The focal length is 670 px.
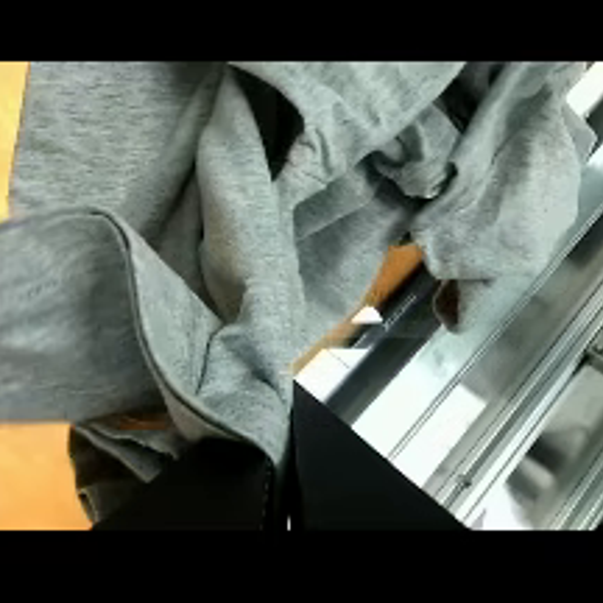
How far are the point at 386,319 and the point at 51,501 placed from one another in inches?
7.75

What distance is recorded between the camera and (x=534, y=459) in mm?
451

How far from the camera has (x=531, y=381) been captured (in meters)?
0.447

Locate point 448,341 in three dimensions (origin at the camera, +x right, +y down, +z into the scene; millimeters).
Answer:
(86, 24, 396)

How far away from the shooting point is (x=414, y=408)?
39.0 cm

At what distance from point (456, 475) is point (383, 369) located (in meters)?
0.097

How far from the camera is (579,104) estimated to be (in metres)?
0.422

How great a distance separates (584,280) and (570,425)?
3.96 inches

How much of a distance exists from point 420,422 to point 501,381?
0.238 ft

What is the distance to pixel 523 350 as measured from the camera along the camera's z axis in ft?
1.445

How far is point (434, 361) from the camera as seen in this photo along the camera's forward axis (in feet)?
1.287

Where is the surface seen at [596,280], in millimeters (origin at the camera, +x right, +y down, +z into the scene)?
(205, -15, 475)

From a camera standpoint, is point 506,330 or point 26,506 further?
point 506,330

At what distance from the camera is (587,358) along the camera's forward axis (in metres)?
0.467

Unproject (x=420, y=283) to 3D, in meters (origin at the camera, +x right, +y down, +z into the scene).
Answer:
(0.068, -0.010, 0.386)

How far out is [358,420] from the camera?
1.210 feet

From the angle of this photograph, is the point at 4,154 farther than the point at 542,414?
No

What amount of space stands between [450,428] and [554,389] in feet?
0.283

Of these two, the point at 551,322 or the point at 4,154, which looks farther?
the point at 551,322

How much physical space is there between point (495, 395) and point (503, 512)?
7.7 centimetres

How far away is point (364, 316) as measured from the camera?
0.370m
